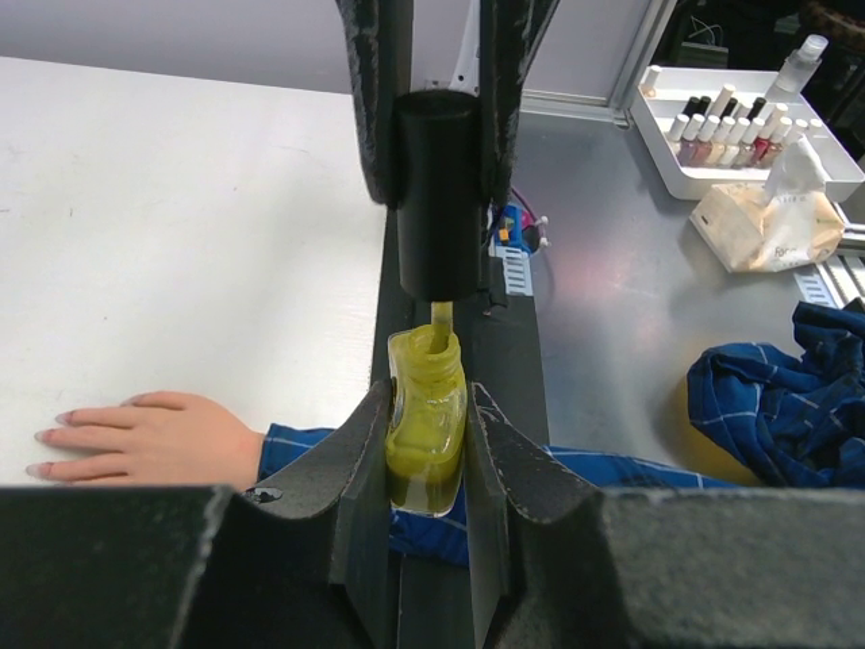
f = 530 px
If the robot picked up the small polish bottle at (689, 138), it would carry it to the yellow bottle at (427, 422) by moving it to the left in the frame.
depth from camera, the yellow bottle at (427, 422) vs the small polish bottle at (689, 138): closer
The way the small polish bottle at (689, 138) must go, vertically in the frame, to land at the yellow bottle at (427, 422) is down.
